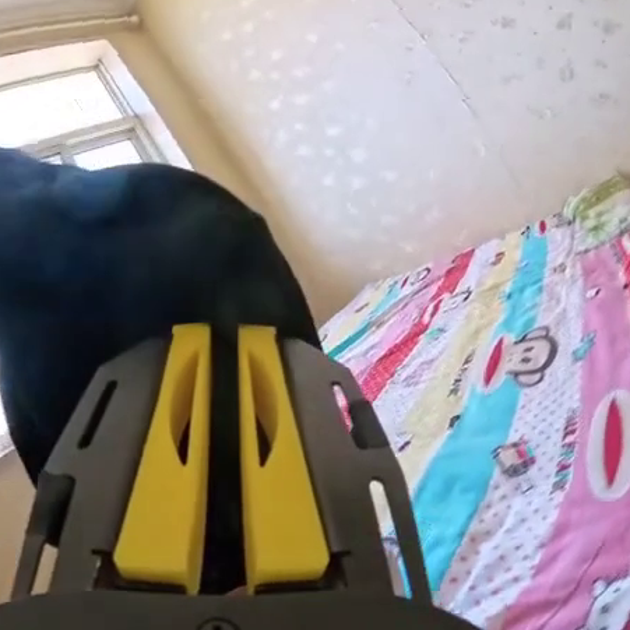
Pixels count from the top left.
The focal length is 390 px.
### Checking: how far is the bed @ [525, 436] from the spot at pixel [525, 253]?
(A) 3 feet
(B) 21 feet
(C) 6 feet
(D) 11 feet
(A)

### Which sits in front relative to the camera, the bed @ [525, 436] or the spot at pixel [106, 50]?
(A) the bed @ [525, 436]
(B) the spot at pixel [106, 50]
(A)

### distance from the spot at pixel [401, 319] to the spot at pixel [528, 351]?
(A) 2 feet
(B) 1 foot
(A)

### Camera-to-spot at pixel [525, 253] range?
(A) 4 feet
(B) 11 feet
(C) 3 feet
(D) 7 feet
(A)

### How much distance separates the camera from the spot at pixel [416, 344]?
(A) 7 feet
(B) 2 feet
(C) 1 foot
(D) 4 feet
(D)

### What is the distance between the camera and the spot at pixel [401, 319]?
5 feet

